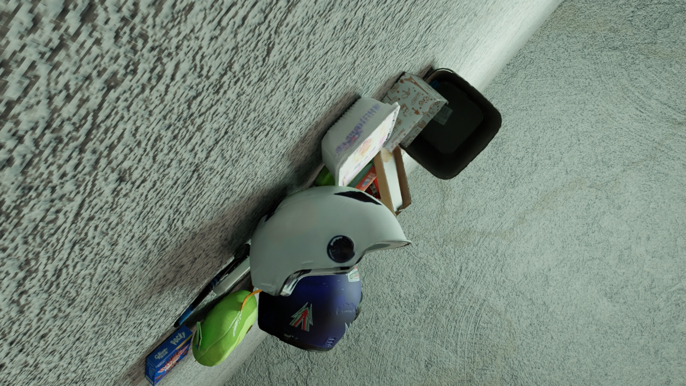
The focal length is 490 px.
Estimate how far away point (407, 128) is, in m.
0.89
